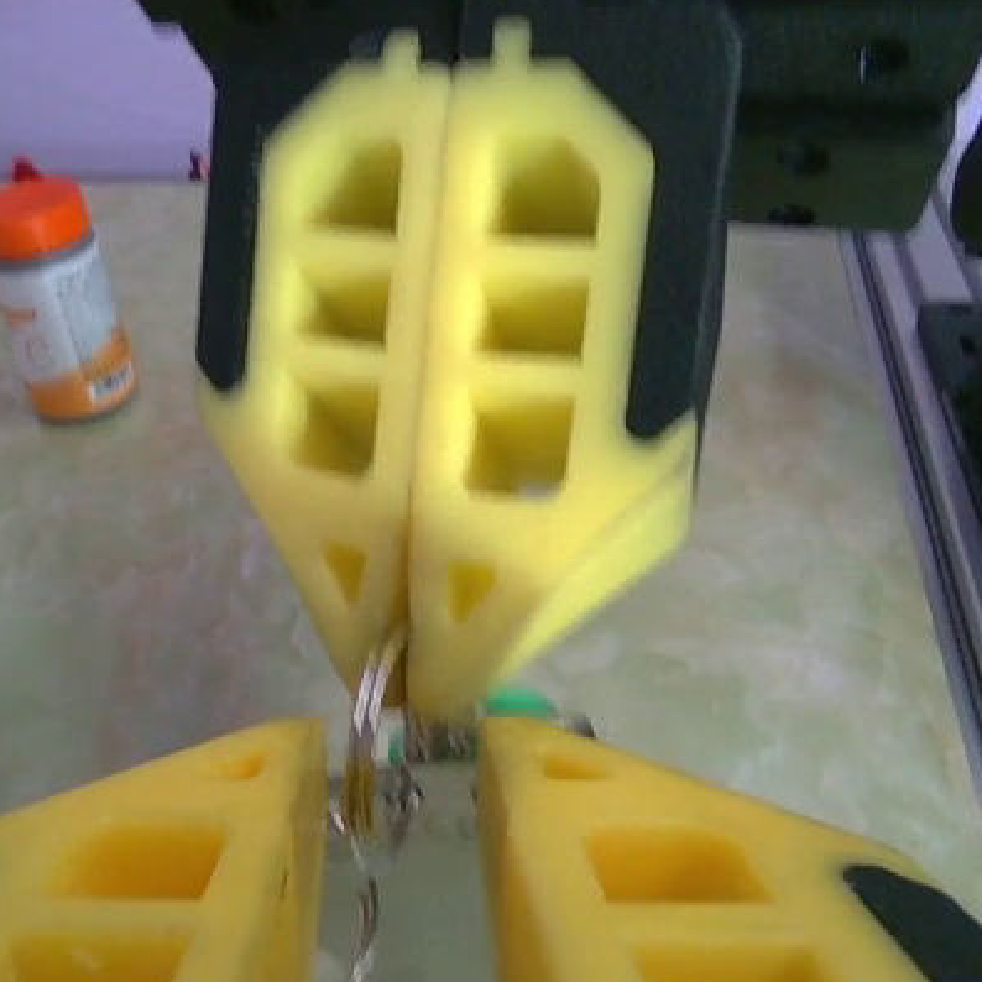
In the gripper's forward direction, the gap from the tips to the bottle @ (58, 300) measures 13 in.
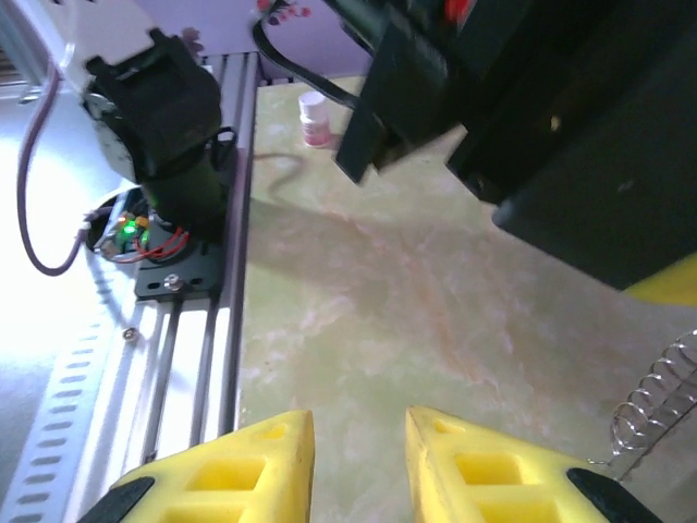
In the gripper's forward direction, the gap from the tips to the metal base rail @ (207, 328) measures 8 in.
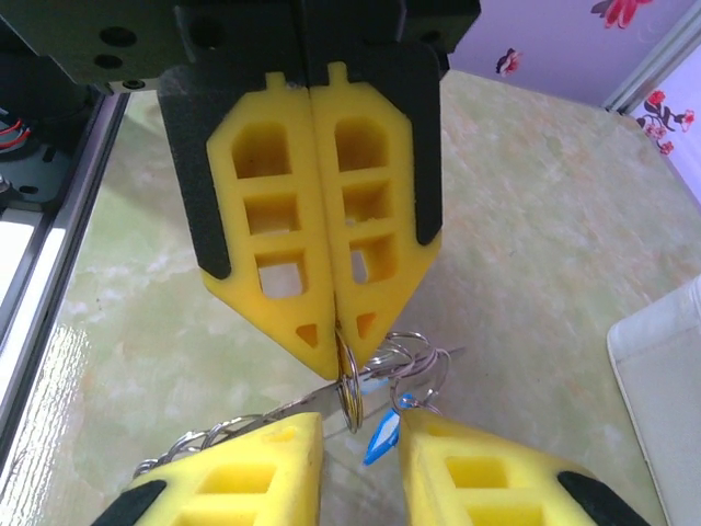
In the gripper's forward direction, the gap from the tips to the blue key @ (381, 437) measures 5 in.
